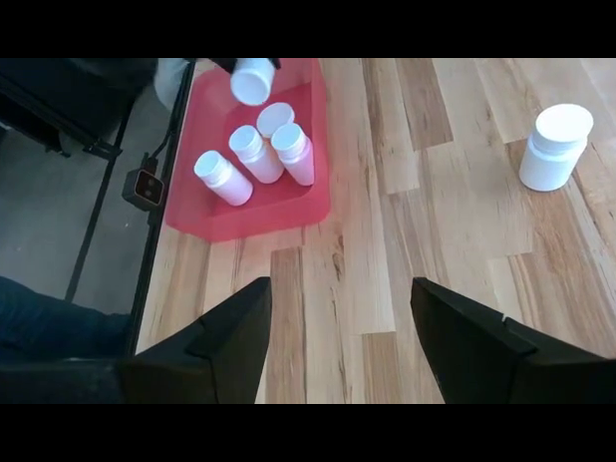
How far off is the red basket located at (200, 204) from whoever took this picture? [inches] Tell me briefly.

Around 17.5 inches.

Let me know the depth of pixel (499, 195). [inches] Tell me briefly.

12.0 inches or so.

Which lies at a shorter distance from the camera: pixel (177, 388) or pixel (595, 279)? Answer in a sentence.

Pixel (177, 388) is closer.

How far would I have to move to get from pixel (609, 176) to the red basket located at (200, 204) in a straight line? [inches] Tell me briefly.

About 17.5 inches apart.

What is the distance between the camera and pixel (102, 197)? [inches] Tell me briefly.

Maybe 82.0 inches.

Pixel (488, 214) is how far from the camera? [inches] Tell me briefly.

Depth: 11.8 inches.

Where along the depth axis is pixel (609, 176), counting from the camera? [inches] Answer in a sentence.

Pixel (609, 176) sits about 10.8 inches away.

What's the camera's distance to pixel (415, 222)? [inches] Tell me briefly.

Somewhere near 12.9 inches.

